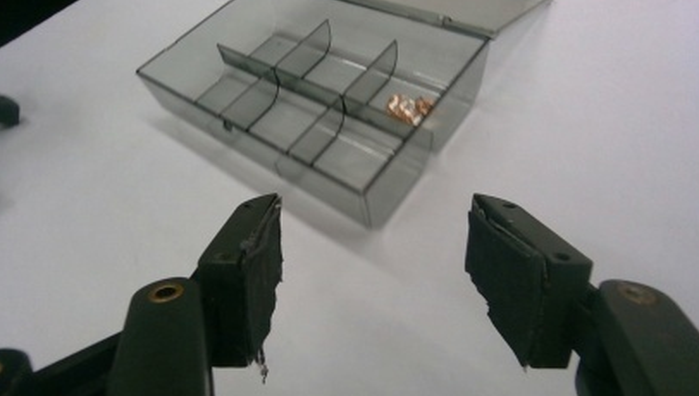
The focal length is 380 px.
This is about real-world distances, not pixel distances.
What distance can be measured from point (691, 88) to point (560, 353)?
24.2cm

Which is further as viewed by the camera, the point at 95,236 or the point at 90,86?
the point at 90,86

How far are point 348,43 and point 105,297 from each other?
0.754 ft

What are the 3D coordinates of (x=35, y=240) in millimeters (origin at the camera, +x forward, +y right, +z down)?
(234, -201, 27)

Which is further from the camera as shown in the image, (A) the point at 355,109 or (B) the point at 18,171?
(B) the point at 18,171

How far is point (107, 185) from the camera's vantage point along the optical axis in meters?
0.251

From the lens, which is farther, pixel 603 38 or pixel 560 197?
pixel 603 38

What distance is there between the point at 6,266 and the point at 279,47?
9.41 inches

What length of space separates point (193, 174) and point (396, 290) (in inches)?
5.99

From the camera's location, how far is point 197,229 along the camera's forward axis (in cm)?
22.1

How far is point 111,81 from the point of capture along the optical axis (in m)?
0.315

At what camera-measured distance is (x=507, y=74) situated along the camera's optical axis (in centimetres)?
25.2

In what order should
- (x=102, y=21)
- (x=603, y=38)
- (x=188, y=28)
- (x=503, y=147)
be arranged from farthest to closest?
(x=102, y=21) → (x=188, y=28) → (x=603, y=38) → (x=503, y=147)

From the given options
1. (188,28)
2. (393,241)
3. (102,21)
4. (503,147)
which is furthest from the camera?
(102,21)

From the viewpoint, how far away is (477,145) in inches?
8.82

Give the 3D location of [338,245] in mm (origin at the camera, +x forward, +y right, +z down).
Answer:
(202, -6, 26)

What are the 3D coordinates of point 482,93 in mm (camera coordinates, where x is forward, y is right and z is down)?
(246, 87, -68)

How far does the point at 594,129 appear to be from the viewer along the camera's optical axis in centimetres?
21.8

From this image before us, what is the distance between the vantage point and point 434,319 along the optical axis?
0.573 ft

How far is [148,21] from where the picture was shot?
0.361 m

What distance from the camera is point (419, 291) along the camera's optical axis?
18.2cm

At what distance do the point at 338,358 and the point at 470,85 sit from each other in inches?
6.63

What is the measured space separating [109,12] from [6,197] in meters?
0.227
